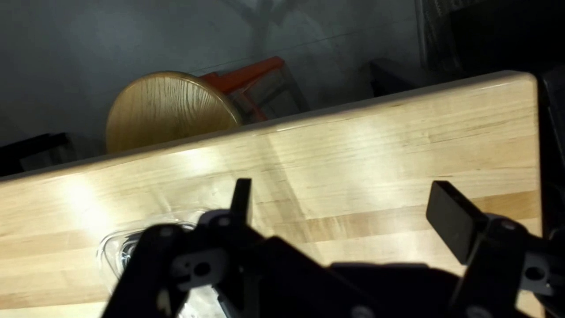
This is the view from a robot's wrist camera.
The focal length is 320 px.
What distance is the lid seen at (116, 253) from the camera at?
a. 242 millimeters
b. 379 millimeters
b
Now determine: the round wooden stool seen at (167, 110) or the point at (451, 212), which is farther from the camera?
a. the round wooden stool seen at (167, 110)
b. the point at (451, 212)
a
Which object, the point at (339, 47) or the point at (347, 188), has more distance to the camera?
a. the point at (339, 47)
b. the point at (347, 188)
a
